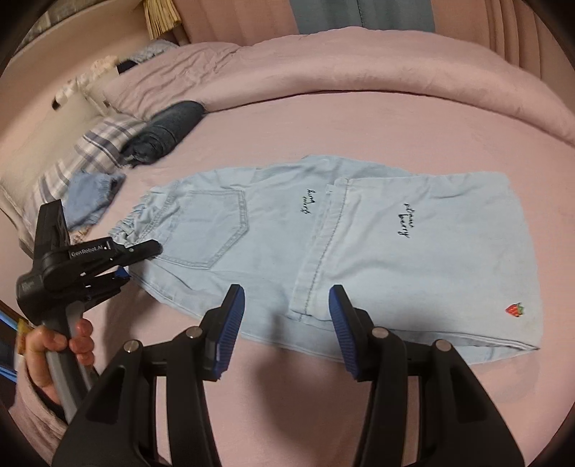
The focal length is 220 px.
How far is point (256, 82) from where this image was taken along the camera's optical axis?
456 mm

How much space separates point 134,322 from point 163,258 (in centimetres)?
9.1

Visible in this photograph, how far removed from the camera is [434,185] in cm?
20.1

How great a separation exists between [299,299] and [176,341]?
0.119 meters

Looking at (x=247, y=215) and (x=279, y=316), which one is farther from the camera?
(x=247, y=215)

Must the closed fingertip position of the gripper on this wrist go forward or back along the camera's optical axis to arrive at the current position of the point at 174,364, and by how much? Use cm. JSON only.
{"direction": "back", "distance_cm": 7.3}

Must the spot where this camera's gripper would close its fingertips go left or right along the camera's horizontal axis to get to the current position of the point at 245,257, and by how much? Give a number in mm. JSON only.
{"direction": "left", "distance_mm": 43}

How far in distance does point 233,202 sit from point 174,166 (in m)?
0.270

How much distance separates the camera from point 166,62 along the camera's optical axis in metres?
0.663

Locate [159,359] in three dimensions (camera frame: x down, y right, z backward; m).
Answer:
(0.046, -0.048, -0.063)

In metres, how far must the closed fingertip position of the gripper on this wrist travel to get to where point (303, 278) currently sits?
0.057

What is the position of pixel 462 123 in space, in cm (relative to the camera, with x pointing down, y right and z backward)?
(-19.4, 30.3, -26.0)

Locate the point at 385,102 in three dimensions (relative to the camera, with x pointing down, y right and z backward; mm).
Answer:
(-258, 188, -347)

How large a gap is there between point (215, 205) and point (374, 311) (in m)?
0.212

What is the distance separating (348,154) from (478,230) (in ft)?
0.626

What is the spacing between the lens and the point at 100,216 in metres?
0.403

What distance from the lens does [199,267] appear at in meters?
0.217

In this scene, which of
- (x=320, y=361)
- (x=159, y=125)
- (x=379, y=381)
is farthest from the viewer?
(x=159, y=125)

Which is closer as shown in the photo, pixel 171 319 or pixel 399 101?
pixel 171 319

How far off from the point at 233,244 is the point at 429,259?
0.187m

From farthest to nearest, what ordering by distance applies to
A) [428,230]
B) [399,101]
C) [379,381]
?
[399,101]
[428,230]
[379,381]

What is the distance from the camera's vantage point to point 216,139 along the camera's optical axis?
0.434 metres

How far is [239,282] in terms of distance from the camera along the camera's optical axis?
19.6 centimetres

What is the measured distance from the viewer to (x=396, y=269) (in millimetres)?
166

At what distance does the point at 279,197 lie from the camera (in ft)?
0.792

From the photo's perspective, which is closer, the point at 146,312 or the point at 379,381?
the point at 379,381

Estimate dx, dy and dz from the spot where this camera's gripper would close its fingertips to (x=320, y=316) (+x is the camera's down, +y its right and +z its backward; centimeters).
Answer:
(2.6, 2.3, -3.2)
